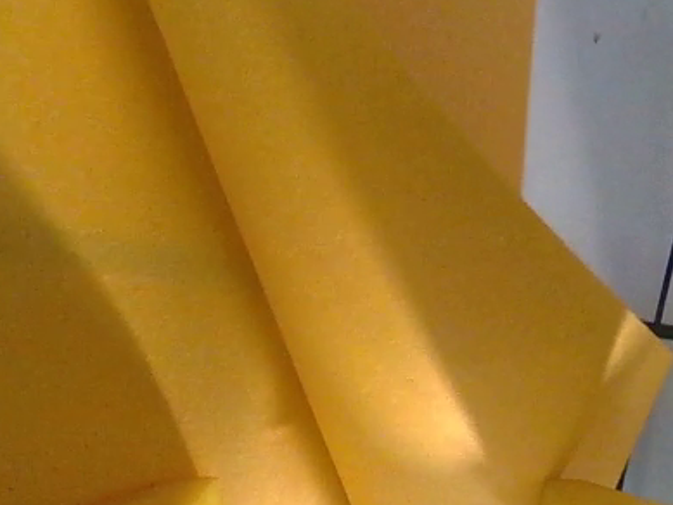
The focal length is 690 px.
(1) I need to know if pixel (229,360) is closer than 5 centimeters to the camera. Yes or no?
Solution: no
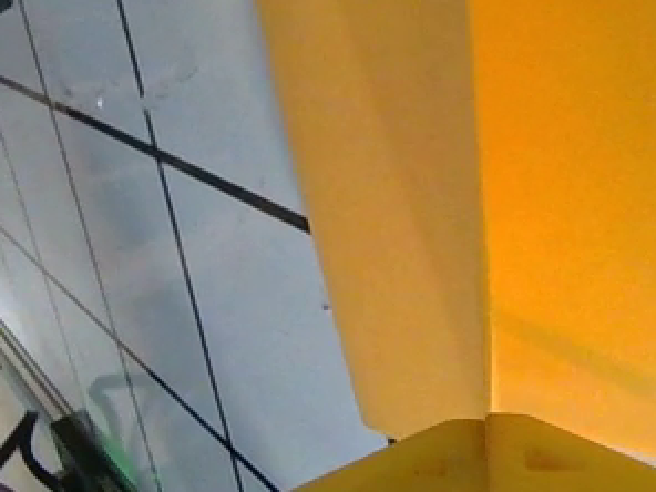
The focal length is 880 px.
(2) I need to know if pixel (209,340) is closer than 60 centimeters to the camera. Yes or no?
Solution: yes
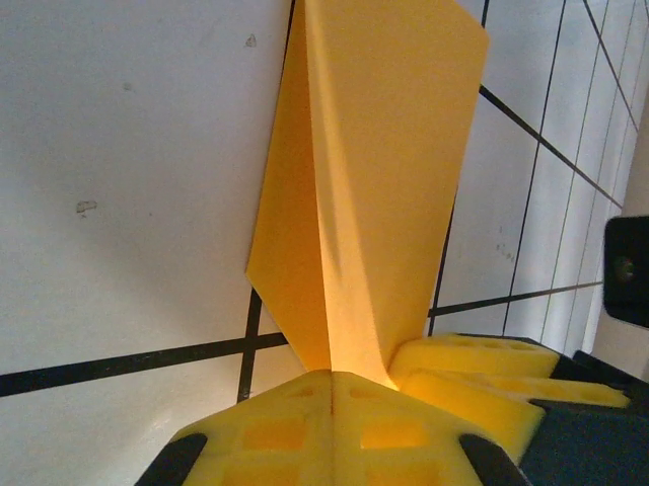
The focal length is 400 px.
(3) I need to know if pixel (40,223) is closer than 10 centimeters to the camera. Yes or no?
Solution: yes
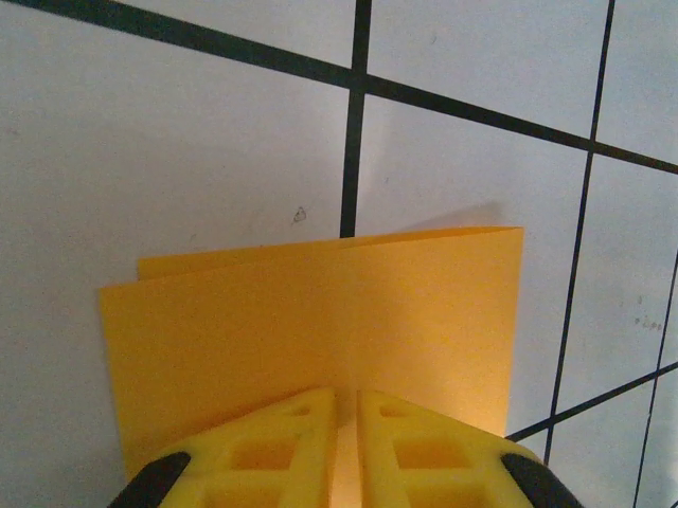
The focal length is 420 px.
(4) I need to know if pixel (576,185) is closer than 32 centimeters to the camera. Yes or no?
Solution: yes
